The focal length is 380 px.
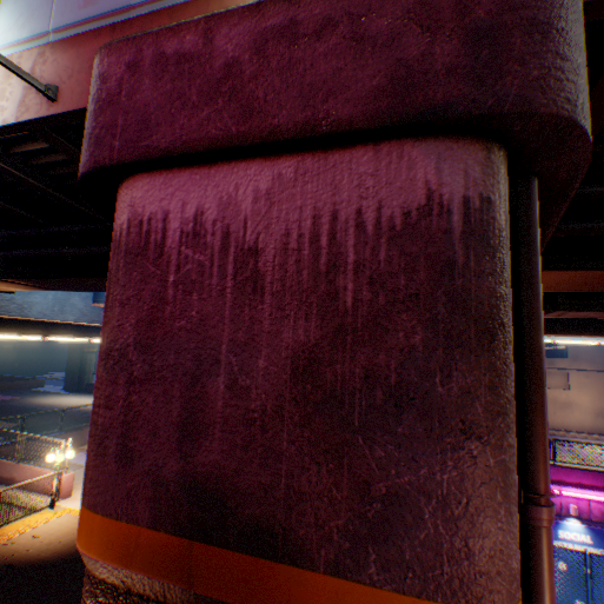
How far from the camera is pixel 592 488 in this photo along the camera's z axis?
19749mm

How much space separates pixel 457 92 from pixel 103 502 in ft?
12.8

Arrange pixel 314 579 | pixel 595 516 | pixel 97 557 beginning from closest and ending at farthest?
pixel 314 579 < pixel 97 557 < pixel 595 516

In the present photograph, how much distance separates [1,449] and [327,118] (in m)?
21.8

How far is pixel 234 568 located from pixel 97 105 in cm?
402

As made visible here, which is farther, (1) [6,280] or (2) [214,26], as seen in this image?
(1) [6,280]

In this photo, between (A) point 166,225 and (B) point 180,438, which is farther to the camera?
(A) point 166,225

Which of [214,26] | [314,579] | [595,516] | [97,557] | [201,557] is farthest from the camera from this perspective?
[595,516]

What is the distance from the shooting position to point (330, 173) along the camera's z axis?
8.88 ft

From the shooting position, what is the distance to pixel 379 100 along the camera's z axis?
2.58 meters

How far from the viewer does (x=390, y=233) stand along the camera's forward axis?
253 centimetres

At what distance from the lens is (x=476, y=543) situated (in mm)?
2219

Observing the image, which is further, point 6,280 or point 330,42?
point 6,280

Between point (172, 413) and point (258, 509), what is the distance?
0.92 m

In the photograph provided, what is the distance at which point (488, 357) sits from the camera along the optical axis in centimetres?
235

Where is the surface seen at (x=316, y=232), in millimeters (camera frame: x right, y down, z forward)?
(94, -499, 2681)

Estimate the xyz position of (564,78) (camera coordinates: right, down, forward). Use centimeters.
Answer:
(161, -138, 236)

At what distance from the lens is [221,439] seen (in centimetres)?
269

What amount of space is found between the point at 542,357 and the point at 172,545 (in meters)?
2.90

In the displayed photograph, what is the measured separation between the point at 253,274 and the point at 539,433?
2.21m

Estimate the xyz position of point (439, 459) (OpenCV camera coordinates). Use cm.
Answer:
(81, 93, 229)

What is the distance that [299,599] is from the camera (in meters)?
2.41

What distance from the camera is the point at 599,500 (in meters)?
19.6
